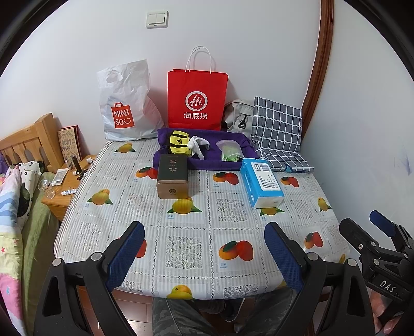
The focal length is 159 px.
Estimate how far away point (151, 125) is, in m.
0.57
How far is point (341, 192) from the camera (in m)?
0.52
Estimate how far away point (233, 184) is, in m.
0.49
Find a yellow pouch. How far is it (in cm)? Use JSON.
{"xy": [178, 145], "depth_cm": 50.4}
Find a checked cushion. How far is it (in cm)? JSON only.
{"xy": [278, 129], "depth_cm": 61.0}
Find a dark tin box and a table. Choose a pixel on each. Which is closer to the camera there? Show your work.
Dark tin box: at (172, 176), depth ≈ 39.6 cm
Table: at (186, 248), depth ≈ 33.0 cm
Depths: 33.0 < 39.6
Closer: table
